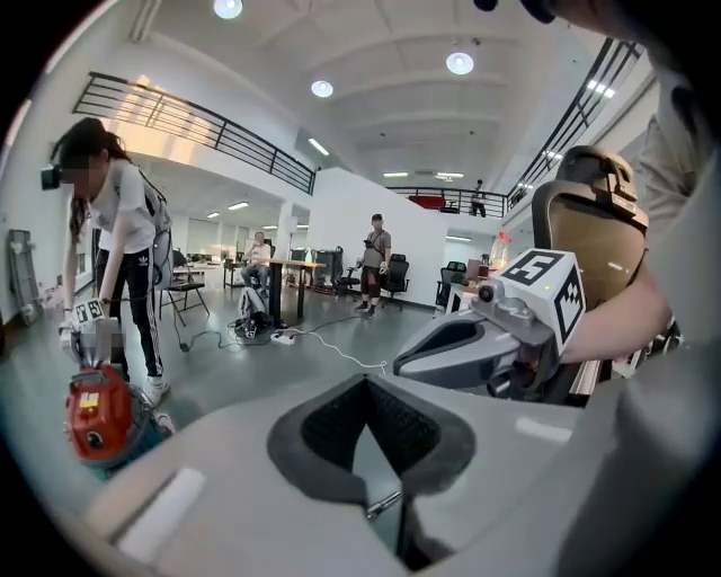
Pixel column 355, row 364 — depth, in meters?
1.325
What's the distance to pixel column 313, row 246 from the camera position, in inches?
182.3
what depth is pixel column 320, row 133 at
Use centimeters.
423.3
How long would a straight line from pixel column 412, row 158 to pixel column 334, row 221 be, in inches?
194.3
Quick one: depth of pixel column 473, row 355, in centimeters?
11.4
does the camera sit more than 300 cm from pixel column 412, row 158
yes
